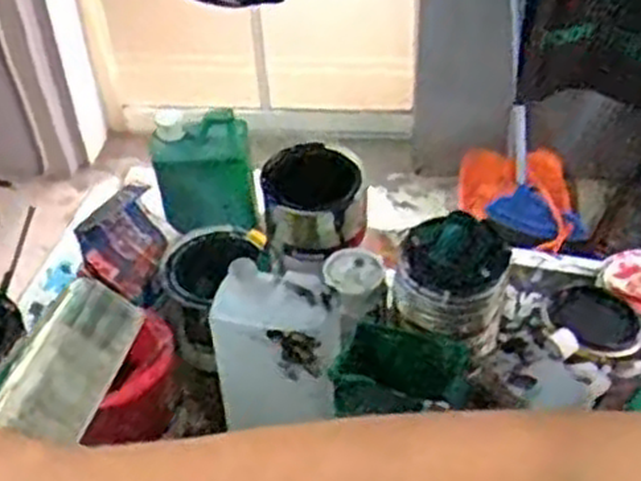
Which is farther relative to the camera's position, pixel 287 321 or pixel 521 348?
pixel 521 348

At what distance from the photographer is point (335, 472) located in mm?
354

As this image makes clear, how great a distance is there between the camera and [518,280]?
1045 millimetres

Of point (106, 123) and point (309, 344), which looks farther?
point (106, 123)

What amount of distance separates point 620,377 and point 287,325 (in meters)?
0.39

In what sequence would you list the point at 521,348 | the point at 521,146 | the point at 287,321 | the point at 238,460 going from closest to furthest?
the point at 238,460, the point at 287,321, the point at 521,348, the point at 521,146

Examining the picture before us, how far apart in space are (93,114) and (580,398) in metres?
2.00

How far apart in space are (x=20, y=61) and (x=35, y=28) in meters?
0.09

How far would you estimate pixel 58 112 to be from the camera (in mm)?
2433

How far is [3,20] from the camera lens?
7.215 feet

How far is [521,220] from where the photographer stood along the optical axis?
233.4 cm

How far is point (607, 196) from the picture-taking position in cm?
220.2

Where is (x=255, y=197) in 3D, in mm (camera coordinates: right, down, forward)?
(-65, -43, 901)

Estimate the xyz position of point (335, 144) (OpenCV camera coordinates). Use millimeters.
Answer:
(40, -265, 2479)

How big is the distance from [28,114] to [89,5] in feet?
1.08

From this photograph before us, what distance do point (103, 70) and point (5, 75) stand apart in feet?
1.03

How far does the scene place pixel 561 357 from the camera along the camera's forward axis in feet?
2.75

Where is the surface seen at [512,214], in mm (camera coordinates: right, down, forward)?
(506, -68, 2351)

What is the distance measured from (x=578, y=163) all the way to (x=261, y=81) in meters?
0.95

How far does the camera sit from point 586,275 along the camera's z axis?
1033 mm

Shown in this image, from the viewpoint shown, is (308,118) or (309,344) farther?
(308,118)

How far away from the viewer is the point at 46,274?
3.511 ft

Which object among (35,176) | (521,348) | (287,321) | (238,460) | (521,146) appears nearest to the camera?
(238,460)
